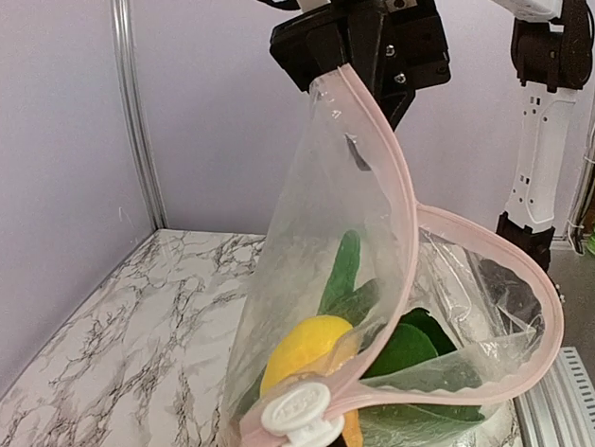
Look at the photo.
range offset point (183, 69) behind point (139, 392): 24.8 cm
real distance point (128, 77) to point (100, 204): 28.9 cm
camera range to point (543, 142): 29.8 cm
